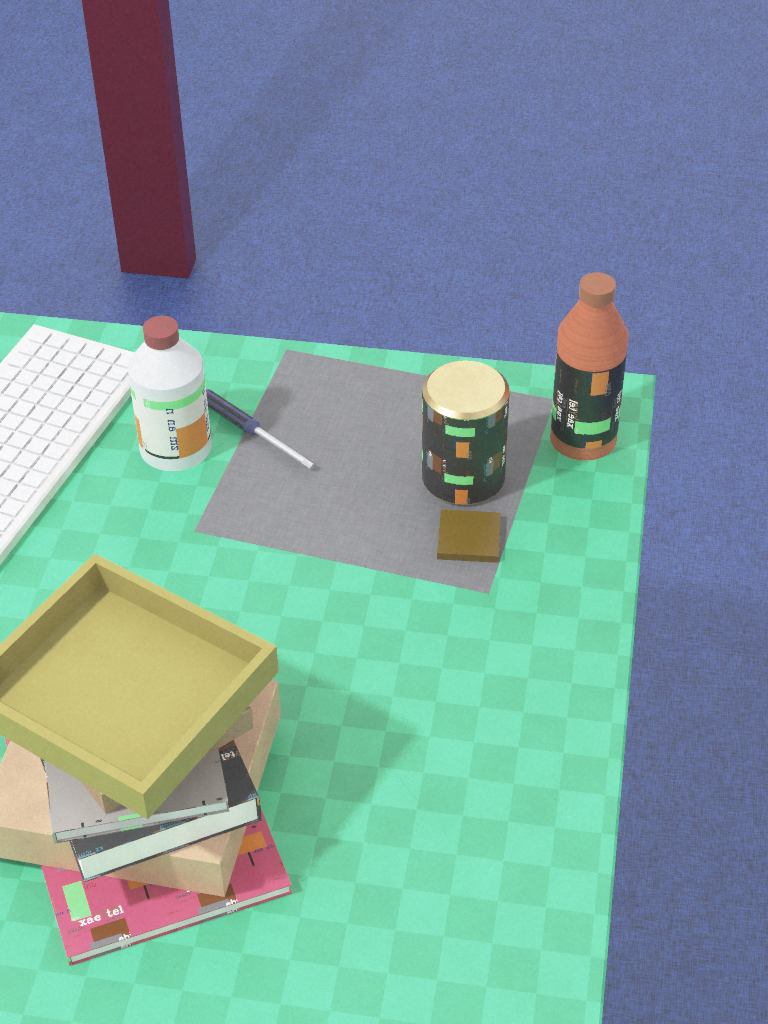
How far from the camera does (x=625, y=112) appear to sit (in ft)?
11.38

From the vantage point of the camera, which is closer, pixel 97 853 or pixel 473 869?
pixel 97 853

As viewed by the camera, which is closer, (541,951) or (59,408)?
(541,951)

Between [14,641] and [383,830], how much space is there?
0.31 metres

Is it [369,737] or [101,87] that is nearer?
[369,737]

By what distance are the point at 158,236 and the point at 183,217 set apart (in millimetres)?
61

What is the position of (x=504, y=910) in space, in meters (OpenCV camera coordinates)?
(0.087, 0.287, 1.299)

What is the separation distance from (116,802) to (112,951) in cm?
11.7

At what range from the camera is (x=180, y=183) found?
2993mm

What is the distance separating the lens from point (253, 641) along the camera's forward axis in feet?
4.21

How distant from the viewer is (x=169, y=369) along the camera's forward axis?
5.070ft

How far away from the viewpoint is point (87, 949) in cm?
126.7

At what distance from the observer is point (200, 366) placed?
156.6cm

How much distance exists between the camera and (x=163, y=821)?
1253mm

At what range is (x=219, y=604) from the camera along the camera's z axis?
1.51 m

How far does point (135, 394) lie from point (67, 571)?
0.17 m

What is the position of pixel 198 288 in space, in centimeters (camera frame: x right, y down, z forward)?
(-32.0, -38.5, 310.8)
